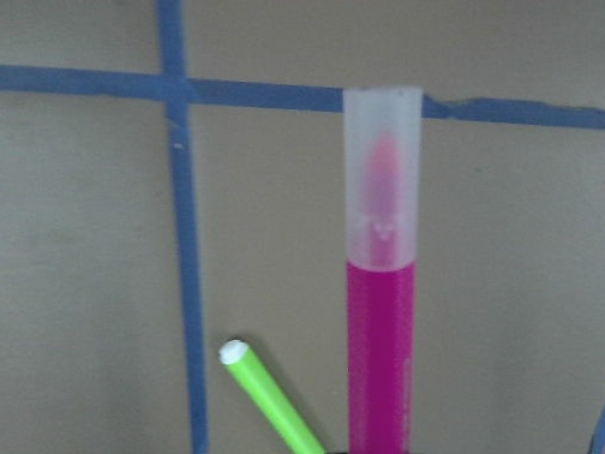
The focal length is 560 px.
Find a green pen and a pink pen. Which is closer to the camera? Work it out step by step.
Green pen: at (241, 360), depth ≈ 28.1 cm
Pink pen: at (383, 117), depth ≈ 11.2 cm
Depths: 11.2 < 28.1
Closer: pink pen
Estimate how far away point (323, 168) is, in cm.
24.8
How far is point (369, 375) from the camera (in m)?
0.13
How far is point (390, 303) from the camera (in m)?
0.12
